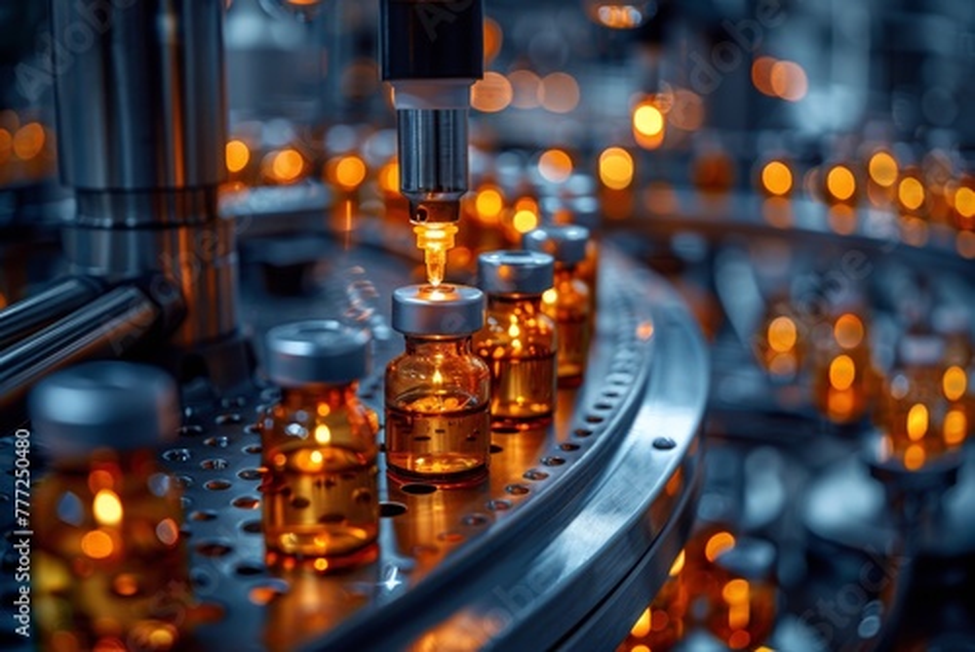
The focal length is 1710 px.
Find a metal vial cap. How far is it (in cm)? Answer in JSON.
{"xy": [104, 408], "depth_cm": 26.7}
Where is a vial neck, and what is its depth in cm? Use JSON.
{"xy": [318, 395], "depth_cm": 30.5}
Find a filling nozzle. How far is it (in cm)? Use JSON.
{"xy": [433, 174], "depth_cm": 33.8}
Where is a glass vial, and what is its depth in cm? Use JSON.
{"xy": [318, 449], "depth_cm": 30.7}
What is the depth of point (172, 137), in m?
0.399
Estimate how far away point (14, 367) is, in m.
0.333
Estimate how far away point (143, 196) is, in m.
0.402
